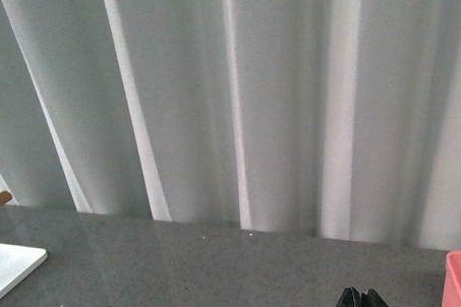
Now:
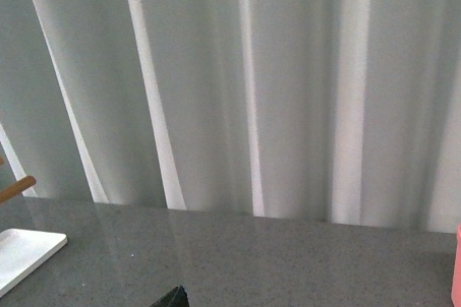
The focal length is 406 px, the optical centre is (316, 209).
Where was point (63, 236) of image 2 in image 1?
[43, 251]
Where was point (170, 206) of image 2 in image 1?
[155, 217]
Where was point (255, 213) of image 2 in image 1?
[243, 226]
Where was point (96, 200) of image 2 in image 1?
[79, 209]
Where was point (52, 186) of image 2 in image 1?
[33, 193]
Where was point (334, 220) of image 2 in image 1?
[323, 233]
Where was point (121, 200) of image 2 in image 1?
[105, 210]
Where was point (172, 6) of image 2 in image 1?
[152, 14]
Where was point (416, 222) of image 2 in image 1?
[408, 236]
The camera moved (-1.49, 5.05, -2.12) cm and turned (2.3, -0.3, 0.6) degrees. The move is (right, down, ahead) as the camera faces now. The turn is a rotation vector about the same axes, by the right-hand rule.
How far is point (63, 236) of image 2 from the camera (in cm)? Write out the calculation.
Match in image 1: (43, 251)
Lens distortion: small
Without the rotation = (43, 251) rotated by (-2.3, 0.3, -0.6) degrees = (45, 270)
Disparity in y = 270 − 236 = 34 px
Pixels from centre = 270 − 209 = 61 px
Depth = (focal length × move down − pixels from centre × move ahead) ÷ disparity = (406 × 5.05 − 61 × (-2.12)) ÷ 34 = (2050.3 − (-129.32)) ÷ 34 = 2179.62 ÷ 34 = 64.1 cm
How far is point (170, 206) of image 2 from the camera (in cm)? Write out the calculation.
Match in image 1: (155, 217)
Lens distortion: small
Without the rotation = (155, 217) rotated by (-2.3, 0.3, -0.6) degrees = (157, 235)
Disparity in y = 235 − 206 = 29 px
Pixels from centre = 235 − 209 = 26 px
Depth = (focal length × move down − pixels from centre × move ahead) ÷ disparity = (406 × 5.05 − 26 × (-2.12)) ÷ 29 = (2050.3 − (-55.12)) ÷ 29 = 2105.42 ÷ 29 = 72.6 cm
